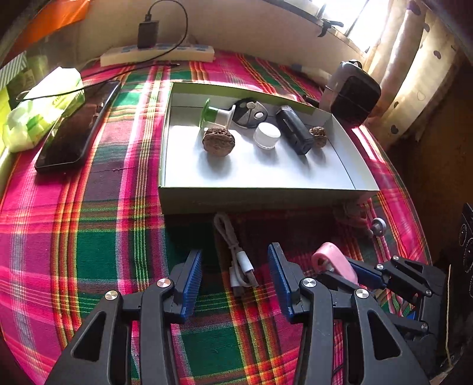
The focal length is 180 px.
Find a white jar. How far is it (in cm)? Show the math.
Pixel: (267, 135)
Edge pixels: (255, 130), (277, 141)
Apparent size = √((277 − 255)² + (141 − 130)²) = 25 px
Real size ≈ 2.6 cm
Depth = focal length × real size ÷ apparent size = 180 × 2.6 ÷ 25 = 18.7 cm
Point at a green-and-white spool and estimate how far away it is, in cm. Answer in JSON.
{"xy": [216, 116], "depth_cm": 16.6}
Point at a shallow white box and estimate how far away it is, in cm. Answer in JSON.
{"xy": [257, 189], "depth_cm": 12.0}
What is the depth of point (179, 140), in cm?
16.5
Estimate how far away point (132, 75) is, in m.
0.216
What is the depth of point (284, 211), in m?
0.161
